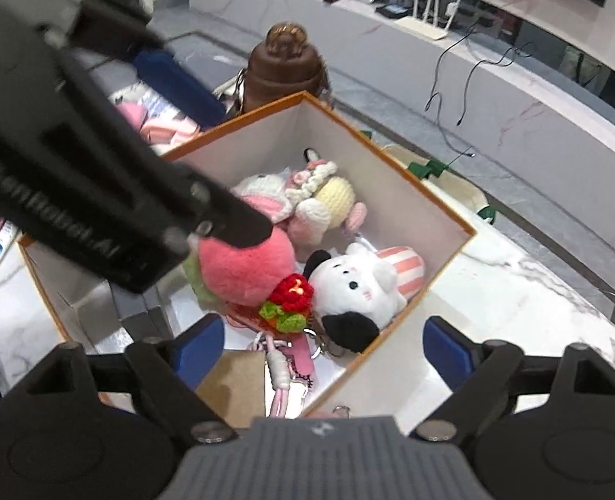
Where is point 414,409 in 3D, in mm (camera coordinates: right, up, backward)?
(95, -145, -315)

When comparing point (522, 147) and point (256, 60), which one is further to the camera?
point (522, 147)

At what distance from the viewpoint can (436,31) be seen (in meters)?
1.226

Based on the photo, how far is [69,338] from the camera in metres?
0.204

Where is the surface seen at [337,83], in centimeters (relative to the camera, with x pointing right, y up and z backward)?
(12.0, 69.5, -149.5)

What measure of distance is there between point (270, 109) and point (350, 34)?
4.337 feet

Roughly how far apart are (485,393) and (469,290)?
1.194 ft

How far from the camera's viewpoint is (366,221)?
383 millimetres

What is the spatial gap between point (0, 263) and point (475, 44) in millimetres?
1556

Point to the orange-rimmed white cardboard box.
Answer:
(454, 238)

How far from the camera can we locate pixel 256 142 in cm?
36.0

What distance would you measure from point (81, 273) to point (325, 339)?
0.229m

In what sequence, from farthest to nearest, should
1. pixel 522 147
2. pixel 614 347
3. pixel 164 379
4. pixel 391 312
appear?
1. pixel 522 147
2. pixel 614 347
3. pixel 391 312
4. pixel 164 379

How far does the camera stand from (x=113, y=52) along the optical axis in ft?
0.408

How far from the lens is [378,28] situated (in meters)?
1.293

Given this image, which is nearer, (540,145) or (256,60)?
(256,60)

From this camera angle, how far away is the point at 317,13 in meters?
1.447

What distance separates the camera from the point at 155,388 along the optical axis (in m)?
0.070
